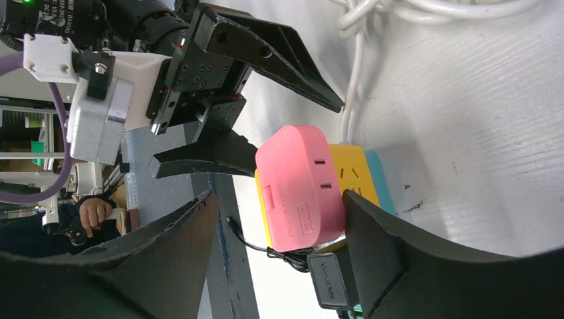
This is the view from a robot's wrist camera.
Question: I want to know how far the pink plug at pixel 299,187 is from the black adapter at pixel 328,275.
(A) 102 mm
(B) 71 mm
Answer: (B)

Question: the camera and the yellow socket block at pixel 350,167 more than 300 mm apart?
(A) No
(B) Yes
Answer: (A)

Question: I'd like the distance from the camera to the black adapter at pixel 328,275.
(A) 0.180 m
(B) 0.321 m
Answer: (A)

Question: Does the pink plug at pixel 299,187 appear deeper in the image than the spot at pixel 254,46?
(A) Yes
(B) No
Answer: (B)

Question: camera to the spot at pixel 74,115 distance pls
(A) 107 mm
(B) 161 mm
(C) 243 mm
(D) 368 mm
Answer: (B)

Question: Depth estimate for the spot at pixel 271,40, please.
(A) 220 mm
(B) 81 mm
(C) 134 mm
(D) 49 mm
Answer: (A)

